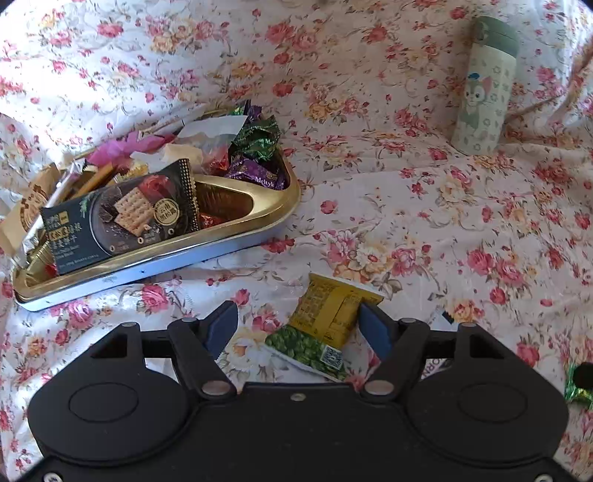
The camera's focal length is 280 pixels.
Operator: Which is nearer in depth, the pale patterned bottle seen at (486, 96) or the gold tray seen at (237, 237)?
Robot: gold tray
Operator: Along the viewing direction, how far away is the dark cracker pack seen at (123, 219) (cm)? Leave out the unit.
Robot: 16.7
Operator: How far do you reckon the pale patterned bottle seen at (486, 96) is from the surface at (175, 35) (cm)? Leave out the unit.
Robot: 34.9
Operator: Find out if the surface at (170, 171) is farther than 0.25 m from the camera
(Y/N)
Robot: N
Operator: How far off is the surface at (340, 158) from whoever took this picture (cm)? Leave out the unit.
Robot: 27.4
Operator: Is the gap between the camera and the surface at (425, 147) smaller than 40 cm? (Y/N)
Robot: Y
